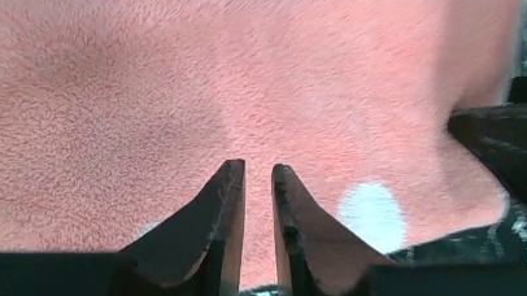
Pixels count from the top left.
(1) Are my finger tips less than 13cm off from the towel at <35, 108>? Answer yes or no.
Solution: Yes.
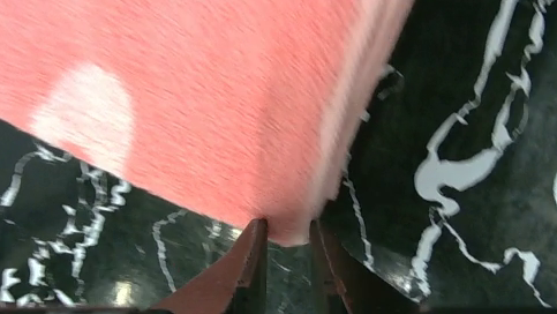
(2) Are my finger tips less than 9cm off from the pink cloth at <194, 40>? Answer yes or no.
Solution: Yes.
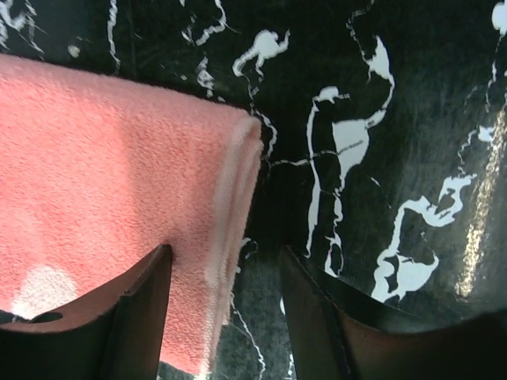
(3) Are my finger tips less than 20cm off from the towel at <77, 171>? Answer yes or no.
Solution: Yes.
